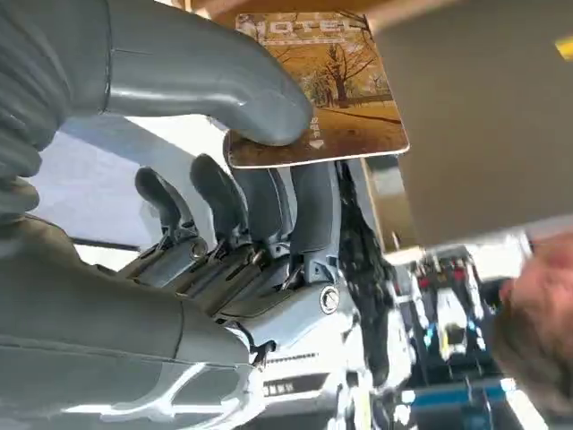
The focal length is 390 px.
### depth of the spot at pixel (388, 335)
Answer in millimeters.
The depth is 1918 millimeters.

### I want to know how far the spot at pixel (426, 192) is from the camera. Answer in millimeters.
Roughly 291 millimeters from the viewpoint.

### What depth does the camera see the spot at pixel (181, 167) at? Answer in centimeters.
Looks like 150.5 centimeters.

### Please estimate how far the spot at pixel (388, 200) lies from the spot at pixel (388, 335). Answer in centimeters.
The distance is about 108.7 centimeters.

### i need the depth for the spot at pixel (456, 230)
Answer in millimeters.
It's roughly 269 millimeters from the lens.

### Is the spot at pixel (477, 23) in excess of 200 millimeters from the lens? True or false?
true

